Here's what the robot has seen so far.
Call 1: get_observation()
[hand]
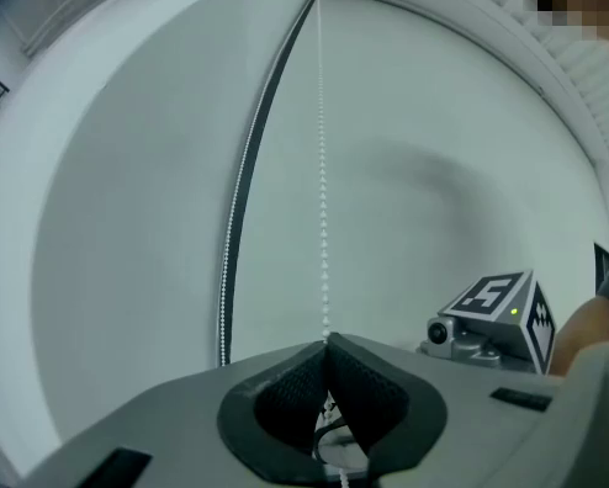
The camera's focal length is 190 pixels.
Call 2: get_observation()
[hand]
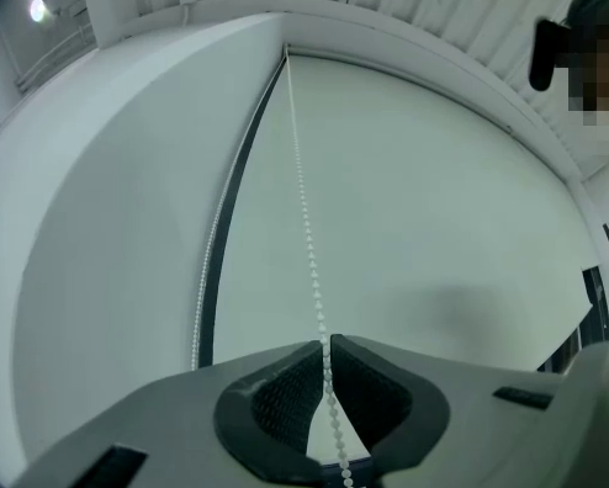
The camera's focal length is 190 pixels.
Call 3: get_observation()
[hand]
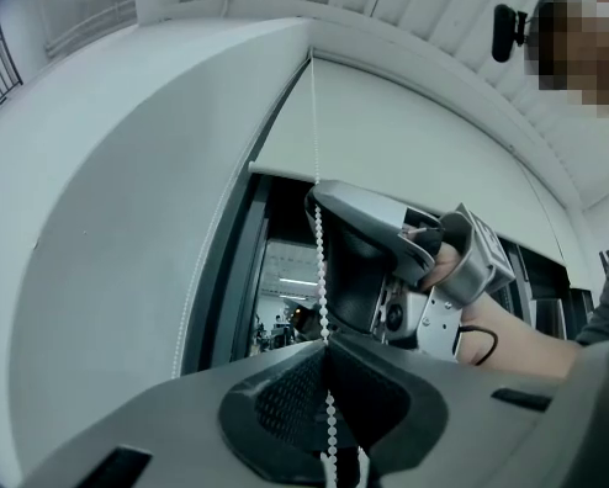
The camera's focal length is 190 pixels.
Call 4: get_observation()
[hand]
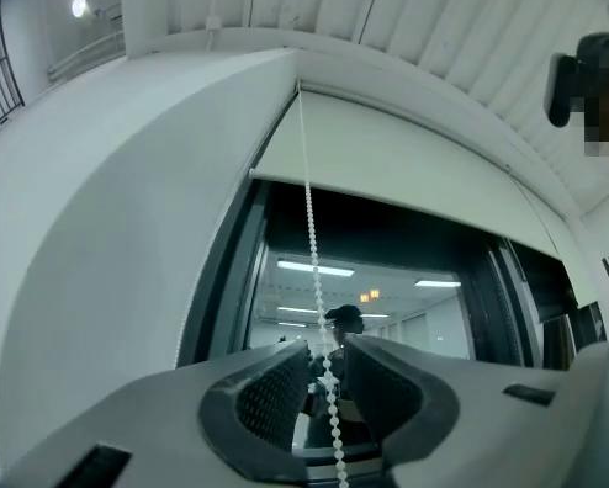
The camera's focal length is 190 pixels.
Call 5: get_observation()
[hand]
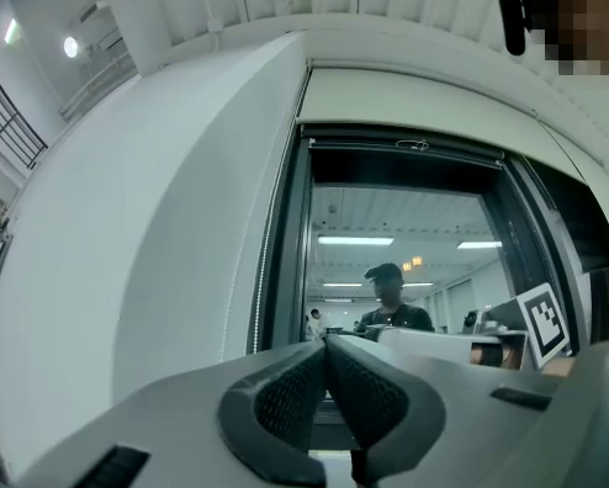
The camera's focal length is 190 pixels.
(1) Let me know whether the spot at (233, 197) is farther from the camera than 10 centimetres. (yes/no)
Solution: yes
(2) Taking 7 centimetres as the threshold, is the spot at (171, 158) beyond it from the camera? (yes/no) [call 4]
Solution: yes
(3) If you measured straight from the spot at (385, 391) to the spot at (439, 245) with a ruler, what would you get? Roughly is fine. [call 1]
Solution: Best guess: 29 centimetres.
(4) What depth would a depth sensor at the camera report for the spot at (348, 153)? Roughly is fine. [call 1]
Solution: 28 centimetres or so.
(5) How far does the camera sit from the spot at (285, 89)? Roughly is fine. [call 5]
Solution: That's 48 centimetres.
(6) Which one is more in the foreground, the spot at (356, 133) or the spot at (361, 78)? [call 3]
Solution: The spot at (356, 133) sits closer.
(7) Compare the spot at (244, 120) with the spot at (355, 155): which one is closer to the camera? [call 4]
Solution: Should be the spot at (244, 120).
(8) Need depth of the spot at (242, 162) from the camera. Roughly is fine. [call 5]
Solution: Approximately 29 centimetres.
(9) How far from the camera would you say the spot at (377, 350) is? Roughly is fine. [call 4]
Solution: The spot at (377, 350) sits about 8 centimetres away.
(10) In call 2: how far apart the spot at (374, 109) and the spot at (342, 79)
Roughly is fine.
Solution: Roughly 25 centimetres in a straight line.
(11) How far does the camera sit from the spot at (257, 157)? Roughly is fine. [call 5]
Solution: Depth: 35 centimetres.
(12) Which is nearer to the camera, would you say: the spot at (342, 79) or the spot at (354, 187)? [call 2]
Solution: The spot at (354, 187).
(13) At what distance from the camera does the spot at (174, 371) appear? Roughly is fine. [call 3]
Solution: I'd say 21 centimetres.
